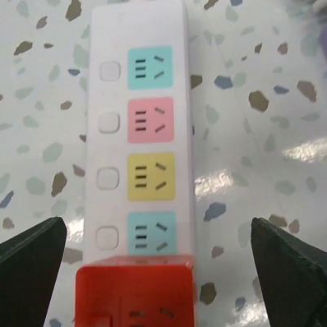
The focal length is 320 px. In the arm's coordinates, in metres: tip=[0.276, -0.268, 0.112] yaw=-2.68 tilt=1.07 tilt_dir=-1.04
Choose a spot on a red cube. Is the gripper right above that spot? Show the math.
Red cube: at (135, 313)
Going straight down, the gripper lands at: (174, 231)
Error right in the image ≈ -0.013 m
Error up in the image ≈ -0.042 m
Image right, in the arm's axes = (cos(yaw), sin(yaw)) = (cos(-2.68), sin(-2.68)) = (-0.895, -0.445)
Image up, in the arm's axes = (-sin(yaw), cos(yaw)) = (0.445, -0.895)
Move = error right · image right + error up · image up = -0.013 · (-0.895, -0.445) + (-0.042) · (0.445, -0.895) = (-0.007, 0.043) m
Goal = tip + move = (0.276, -0.268) + (-0.007, 0.043) = (0.269, -0.225) m
Distance to move = √((-0.007)² + 0.043²) = 0.044 m
Lined up (within 0.02 m)? 0.044 ≥ 0.02, so no
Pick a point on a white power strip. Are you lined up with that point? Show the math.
White power strip: at (140, 95)
Going straight down, the gripper lands at: (174, 231)
Error right in the image ≈ -0.023 m
Error up in the image ≈ 0.099 m
Image right, in the arm's axes = (cos(yaw), sin(yaw)) = (cos(-2.68), sin(-2.68)) = (-0.895, -0.445)
Image up, in the arm's axes = (-sin(yaw), cos(yaw)) = (0.445, -0.895)
Move = error right · image right + error up · image up = -0.023 · (-0.895, -0.445) + 0.099 · (0.445, -0.895) = (0.065, -0.078) m
Goal = tip + move = (0.276, -0.268) + (0.065, -0.078) = (0.341, -0.346) m
Distance to move = √(0.065² + (-0.078)²) = 0.102 m
Lined up (within 0.02 m)? 0.102 ≥ 0.02, so no
